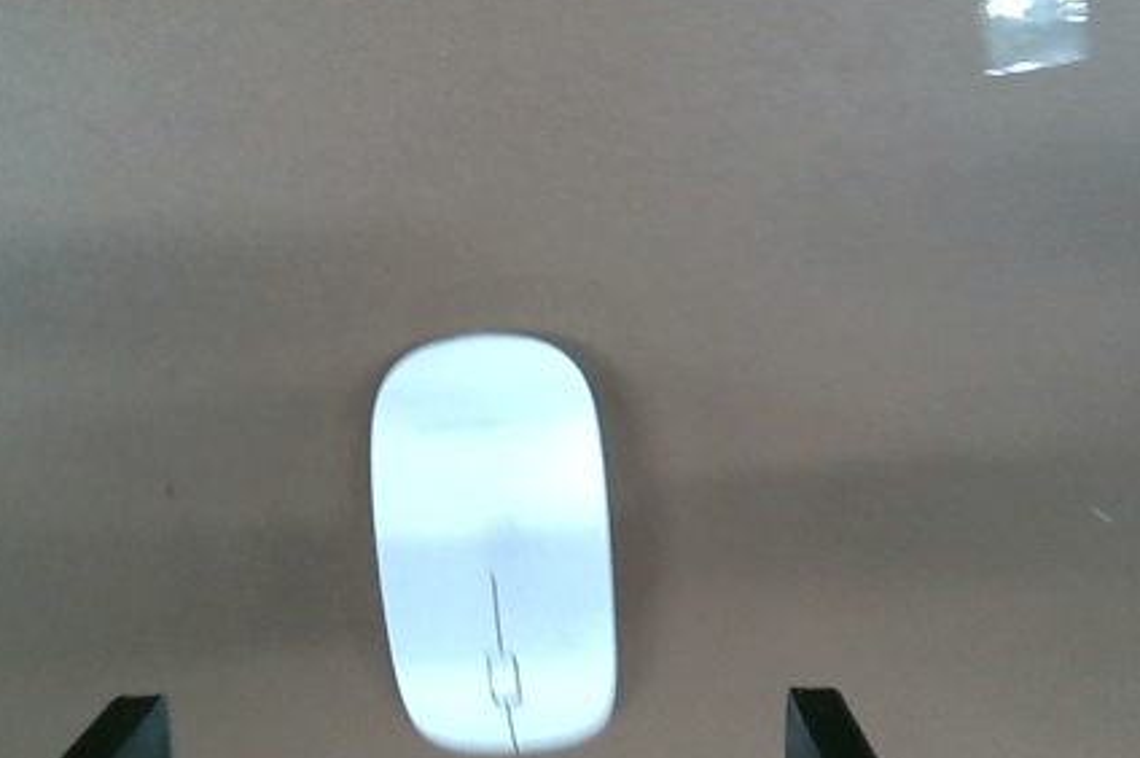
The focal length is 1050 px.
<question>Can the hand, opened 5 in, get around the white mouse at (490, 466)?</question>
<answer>Yes</answer>
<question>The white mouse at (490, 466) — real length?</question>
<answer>4.5 in</answer>
